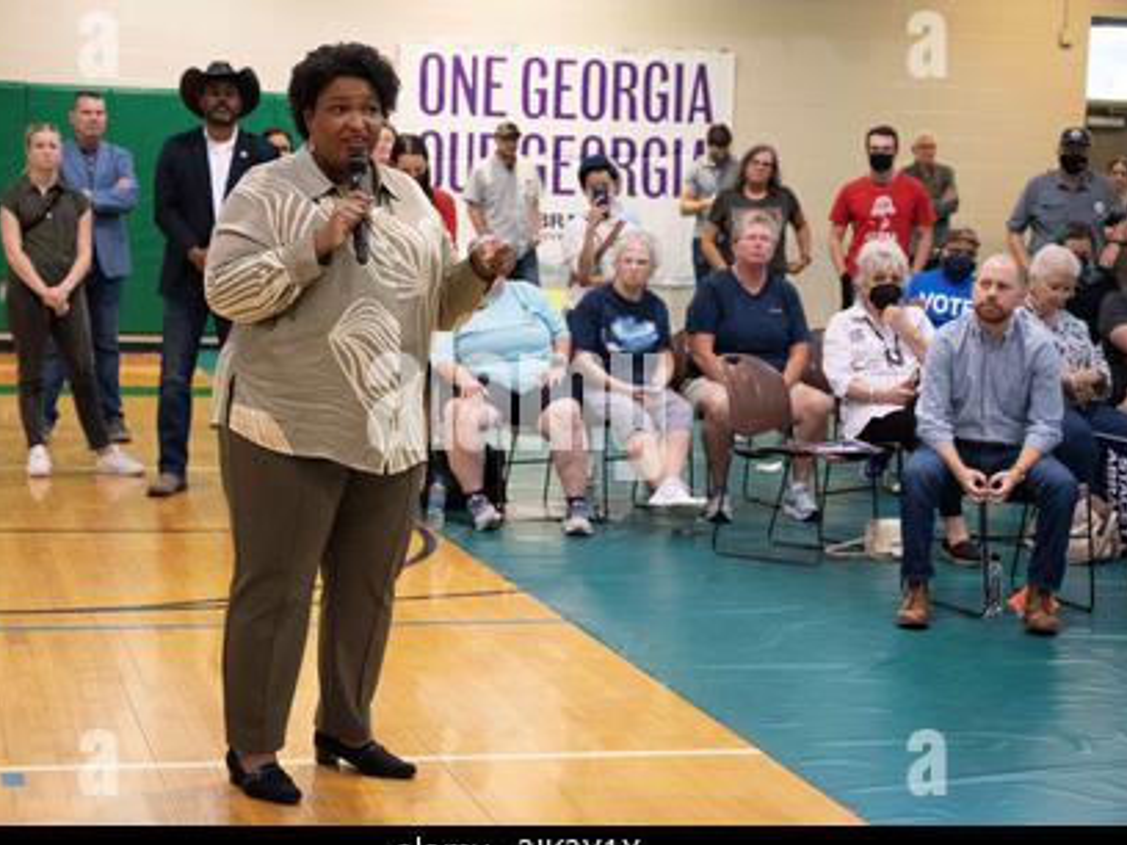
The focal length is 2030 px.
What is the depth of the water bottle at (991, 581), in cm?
730.5
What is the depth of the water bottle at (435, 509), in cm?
896.1
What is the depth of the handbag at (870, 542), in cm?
836.7
